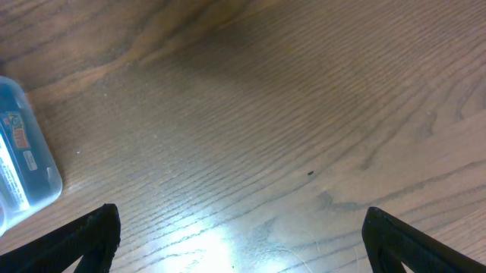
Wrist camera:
How far do the arm's fingertips sit from the container near x=31, y=182? [inches]

Approximately 7 in.

